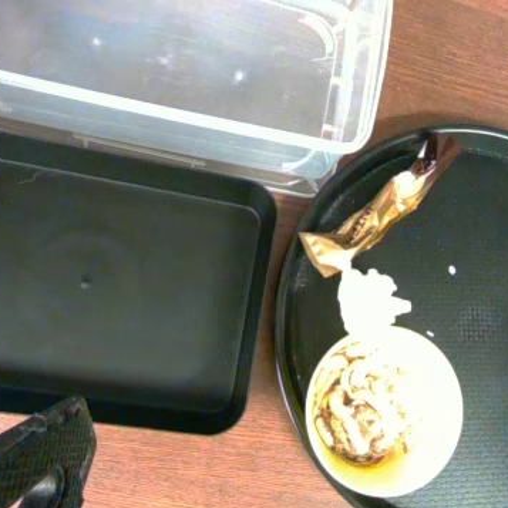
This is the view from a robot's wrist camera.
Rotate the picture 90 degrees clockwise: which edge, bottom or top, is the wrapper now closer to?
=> bottom
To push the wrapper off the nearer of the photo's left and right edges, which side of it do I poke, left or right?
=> left
